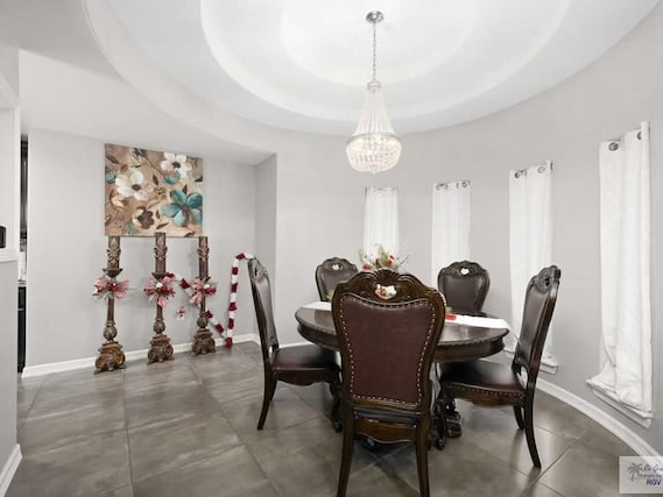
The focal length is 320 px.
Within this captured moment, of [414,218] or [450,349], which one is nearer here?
[450,349]

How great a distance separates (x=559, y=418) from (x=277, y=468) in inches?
83.1

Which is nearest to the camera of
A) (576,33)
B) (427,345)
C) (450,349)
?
(427,345)

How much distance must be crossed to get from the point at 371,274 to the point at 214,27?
2.18 metres

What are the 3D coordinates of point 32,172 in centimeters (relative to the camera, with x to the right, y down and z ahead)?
(-300, -76, 319)

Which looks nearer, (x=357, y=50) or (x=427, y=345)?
(x=427, y=345)

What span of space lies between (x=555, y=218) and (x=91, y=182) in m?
4.66

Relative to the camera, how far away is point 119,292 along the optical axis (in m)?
3.31

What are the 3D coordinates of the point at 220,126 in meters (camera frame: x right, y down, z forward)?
(-1.22, -1.35, 3.48)

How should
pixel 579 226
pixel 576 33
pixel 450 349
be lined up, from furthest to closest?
pixel 579 226 > pixel 576 33 > pixel 450 349

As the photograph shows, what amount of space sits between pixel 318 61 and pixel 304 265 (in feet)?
7.68

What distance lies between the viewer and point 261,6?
213 centimetres

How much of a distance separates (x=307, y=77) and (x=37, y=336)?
3.74 metres

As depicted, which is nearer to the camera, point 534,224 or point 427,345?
point 427,345

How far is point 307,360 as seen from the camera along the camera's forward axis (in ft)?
7.37

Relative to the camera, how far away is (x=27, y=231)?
318 cm

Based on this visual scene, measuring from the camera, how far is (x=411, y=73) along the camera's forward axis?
9.90ft

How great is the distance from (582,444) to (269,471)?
2.00 m

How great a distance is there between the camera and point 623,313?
2082 mm

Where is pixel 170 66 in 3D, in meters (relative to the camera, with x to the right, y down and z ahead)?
(-1.32, -1.50, 2.61)

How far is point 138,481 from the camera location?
5.66 feet

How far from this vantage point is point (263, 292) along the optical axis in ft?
7.53

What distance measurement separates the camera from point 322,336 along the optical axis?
1.96 m
